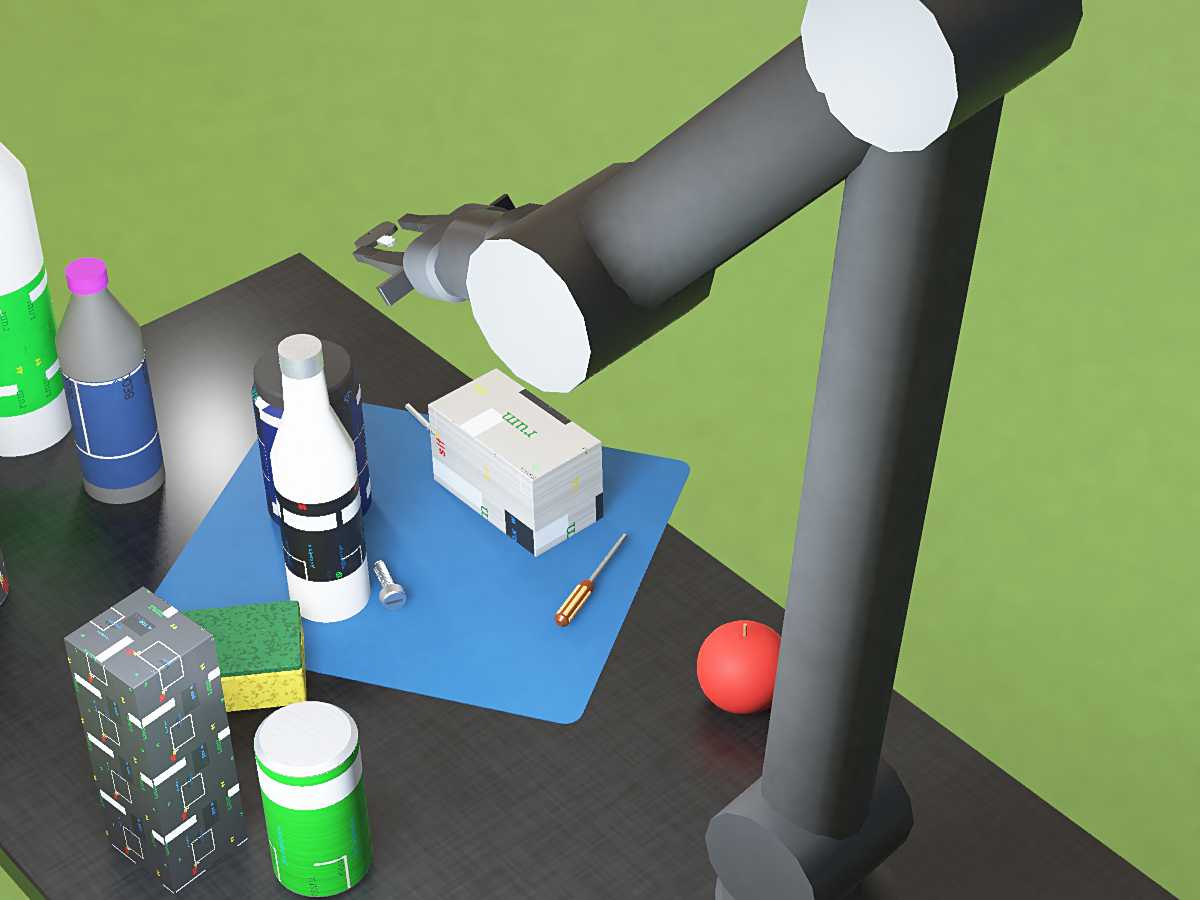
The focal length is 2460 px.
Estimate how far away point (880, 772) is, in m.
1.514
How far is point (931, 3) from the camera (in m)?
1.068
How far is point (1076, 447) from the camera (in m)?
2.975
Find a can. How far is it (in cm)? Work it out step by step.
Location: (314, 798)
Opposite edges: (263, 805), (364, 793)
Apparent size = sqrt((364 - 263)^2 + (805 - 793)^2) = 102 px
True size ≈ 6.5 cm
Distance from the camera = focal length * true size / apparent size = 2460 * 6.5 / 102 = 156.8 cm
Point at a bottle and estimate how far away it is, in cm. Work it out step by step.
Location: (108, 390)
Opposite edges: (64, 387), (147, 373)
Apparent size = sqrt((147 - 64)^2 + (387 - 373)^2) = 84 px
True size ≈ 6.3 cm
Distance from the camera = focal length * true size / apparent size = 2460 * 6.3 / 84 = 184.5 cm
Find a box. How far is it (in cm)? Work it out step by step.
Location: (158, 737)
Opposite edges: (90, 755), (227, 725)
Apparent size = sqrt((227 - 90)^2 + (755 - 725)^2) = 140 px
True size ≈ 9.3 cm
Distance from the camera = focal length * true size / apparent size = 2460 * 9.3 / 140 = 163.4 cm
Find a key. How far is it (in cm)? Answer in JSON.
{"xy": [378, 236], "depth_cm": 154.0}
